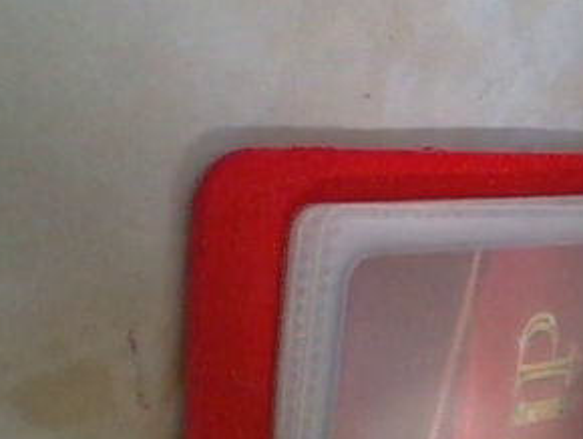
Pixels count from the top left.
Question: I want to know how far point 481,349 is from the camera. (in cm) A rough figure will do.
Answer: About 10 cm.

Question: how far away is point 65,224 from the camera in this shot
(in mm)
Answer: 73 mm.

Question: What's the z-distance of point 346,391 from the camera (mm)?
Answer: 91 mm or so.

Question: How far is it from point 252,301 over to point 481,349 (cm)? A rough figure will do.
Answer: Approximately 4 cm.

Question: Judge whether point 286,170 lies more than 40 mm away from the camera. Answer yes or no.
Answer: yes

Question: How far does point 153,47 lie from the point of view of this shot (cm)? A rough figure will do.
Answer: The depth is 7 cm.

